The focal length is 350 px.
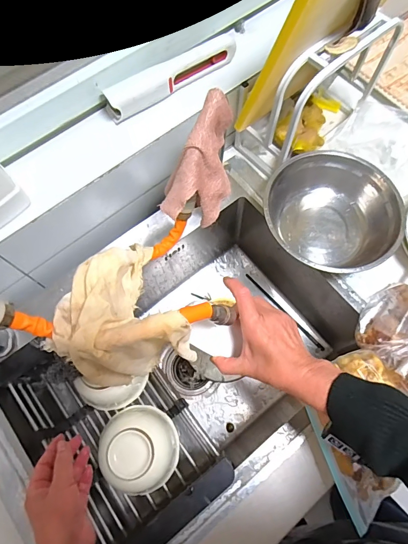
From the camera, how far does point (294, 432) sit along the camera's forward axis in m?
0.54

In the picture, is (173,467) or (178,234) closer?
(178,234)

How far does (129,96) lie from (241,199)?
0.27 m

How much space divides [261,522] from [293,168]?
0.55m

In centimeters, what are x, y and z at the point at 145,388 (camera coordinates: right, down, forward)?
(-10.4, 20.9, 62.9)

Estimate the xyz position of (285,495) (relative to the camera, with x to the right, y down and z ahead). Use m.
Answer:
(0.117, 0.321, 0.507)

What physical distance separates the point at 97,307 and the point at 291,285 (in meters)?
0.56

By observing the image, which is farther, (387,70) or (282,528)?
(387,70)

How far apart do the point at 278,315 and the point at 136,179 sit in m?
0.58

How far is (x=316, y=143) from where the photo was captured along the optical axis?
0.67 m

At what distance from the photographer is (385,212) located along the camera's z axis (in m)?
0.62

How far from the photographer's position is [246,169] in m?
0.70

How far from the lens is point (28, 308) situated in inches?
25.26

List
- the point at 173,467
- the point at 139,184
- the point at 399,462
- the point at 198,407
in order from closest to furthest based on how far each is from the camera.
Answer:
the point at 399,462 → the point at 173,467 → the point at 198,407 → the point at 139,184

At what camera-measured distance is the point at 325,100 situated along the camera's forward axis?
74.2cm

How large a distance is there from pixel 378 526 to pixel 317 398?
38.5 centimetres

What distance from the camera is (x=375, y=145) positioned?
69.7cm

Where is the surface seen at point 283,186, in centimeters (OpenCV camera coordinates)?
(13.7, -14.7, 60.6)

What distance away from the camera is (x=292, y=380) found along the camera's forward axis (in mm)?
386

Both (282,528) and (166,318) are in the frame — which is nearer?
(166,318)

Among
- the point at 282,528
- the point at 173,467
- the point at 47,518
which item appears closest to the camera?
the point at 47,518

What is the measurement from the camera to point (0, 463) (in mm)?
527

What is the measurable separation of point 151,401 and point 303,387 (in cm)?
33.1
